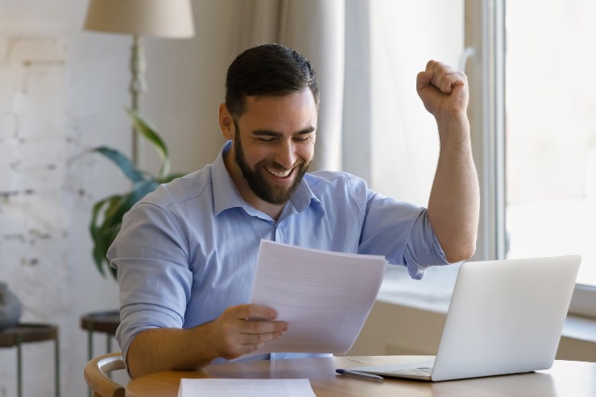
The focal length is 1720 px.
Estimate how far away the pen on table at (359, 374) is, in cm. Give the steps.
Endpoints: (335, 371), (383, 378)
Actual size ≈ 8.6 cm
Size in the image = sqrt((383 - 335)^2 + (378 - 371)^2) = 49 px
Distance from the camera = focal length * actual size / size in the image = 1720 * 8.6 / 49 = 301.9 cm
